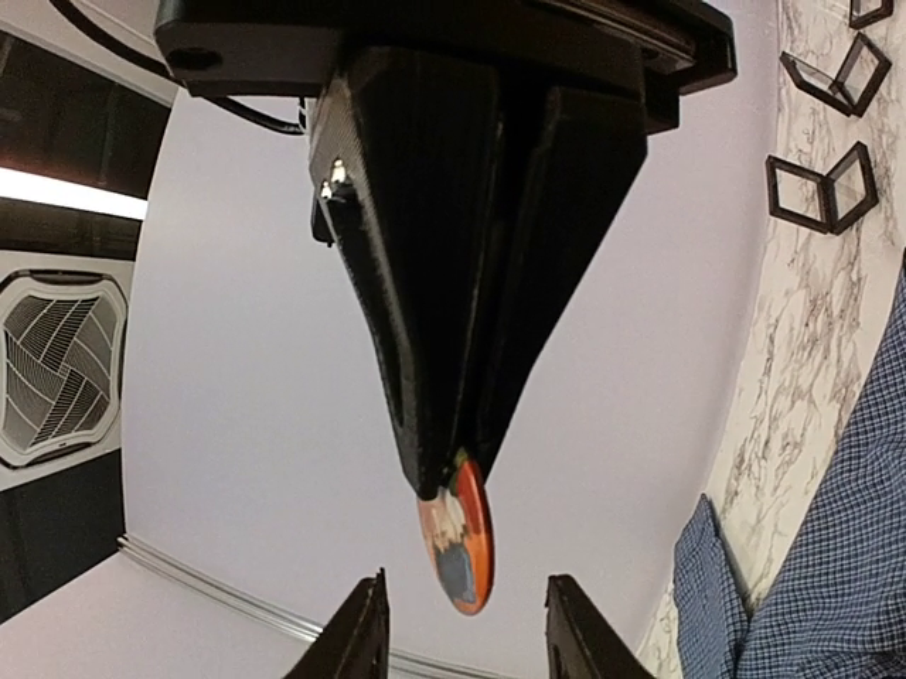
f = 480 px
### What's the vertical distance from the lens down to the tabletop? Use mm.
287 millimeters

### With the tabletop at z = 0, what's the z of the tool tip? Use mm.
285 millimeters

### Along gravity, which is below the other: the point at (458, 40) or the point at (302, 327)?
the point at (458, 40)

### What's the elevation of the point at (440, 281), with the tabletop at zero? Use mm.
300 millimeters

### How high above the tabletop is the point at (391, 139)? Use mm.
307 millimeters

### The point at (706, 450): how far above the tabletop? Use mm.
0 millimeters

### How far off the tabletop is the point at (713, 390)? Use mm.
17 millimeters

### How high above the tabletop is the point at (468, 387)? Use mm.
294 millimeters

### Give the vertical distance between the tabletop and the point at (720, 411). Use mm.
0 millimeters

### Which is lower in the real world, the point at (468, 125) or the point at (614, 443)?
the point at (614, 443)

